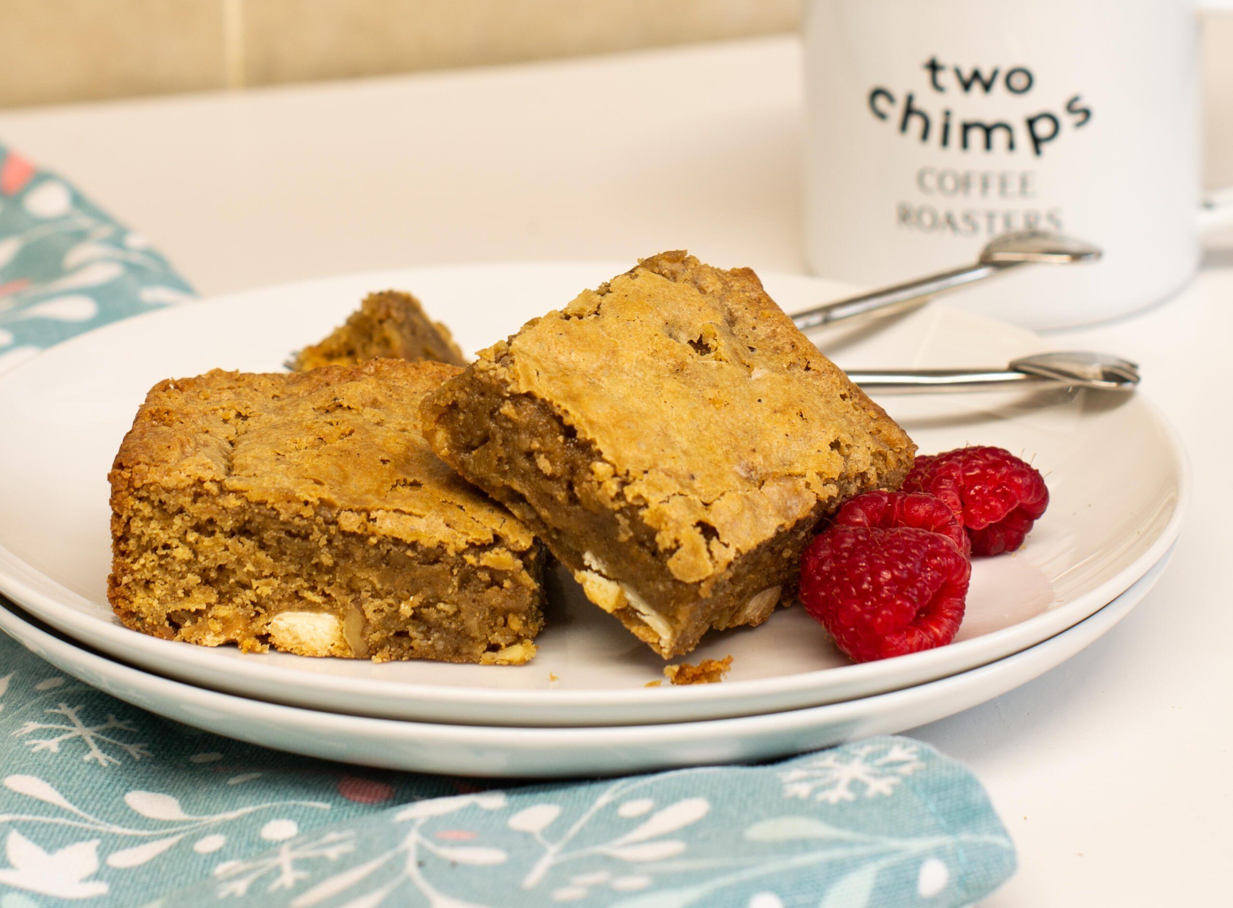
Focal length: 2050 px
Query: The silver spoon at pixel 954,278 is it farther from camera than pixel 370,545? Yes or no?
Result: yes
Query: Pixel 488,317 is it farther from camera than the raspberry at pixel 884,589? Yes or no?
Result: yes
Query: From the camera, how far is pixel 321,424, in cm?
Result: approx. 30 cm
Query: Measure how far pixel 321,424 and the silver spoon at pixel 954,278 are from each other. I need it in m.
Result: approx. 0.13 m
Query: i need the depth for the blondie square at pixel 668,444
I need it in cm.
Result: approx. 28 cm
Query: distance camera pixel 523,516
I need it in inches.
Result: approx. 11 in
